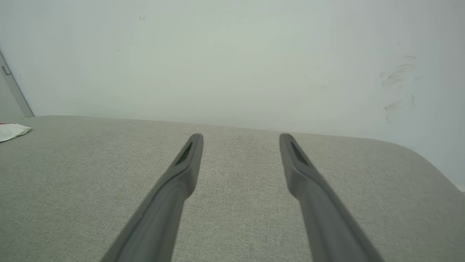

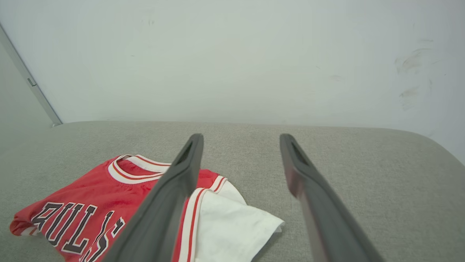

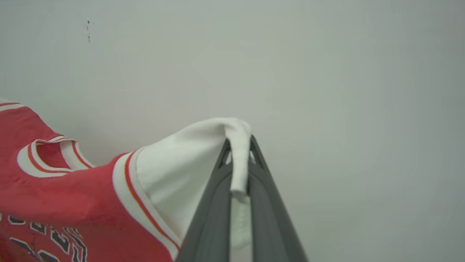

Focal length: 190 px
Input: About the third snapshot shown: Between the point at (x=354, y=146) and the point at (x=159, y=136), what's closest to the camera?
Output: the point at (x=354, y=146)
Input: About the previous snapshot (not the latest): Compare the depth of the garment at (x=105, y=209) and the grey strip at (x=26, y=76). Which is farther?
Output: the grey strip
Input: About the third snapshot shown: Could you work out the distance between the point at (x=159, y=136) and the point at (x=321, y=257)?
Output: ~383 mm
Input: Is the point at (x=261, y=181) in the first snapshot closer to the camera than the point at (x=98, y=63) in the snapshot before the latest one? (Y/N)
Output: Y
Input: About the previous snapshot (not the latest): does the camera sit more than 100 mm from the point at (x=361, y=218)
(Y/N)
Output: Y
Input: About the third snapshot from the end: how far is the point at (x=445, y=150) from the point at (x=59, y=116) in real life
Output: ~1230 mm
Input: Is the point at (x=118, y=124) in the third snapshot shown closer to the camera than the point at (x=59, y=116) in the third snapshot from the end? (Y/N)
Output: Y
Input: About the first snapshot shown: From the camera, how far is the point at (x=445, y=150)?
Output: ~573 mm
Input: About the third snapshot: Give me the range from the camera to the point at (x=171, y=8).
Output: ~305 mm
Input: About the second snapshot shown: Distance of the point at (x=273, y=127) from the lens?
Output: ~481 mm
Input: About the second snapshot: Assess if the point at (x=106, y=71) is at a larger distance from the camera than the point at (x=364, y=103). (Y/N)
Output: Y
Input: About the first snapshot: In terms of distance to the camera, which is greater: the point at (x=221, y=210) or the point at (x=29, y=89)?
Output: the point at (x=29, y=89)
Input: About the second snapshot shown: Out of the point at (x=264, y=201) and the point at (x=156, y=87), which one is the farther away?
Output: the point at (x=156, y=87)
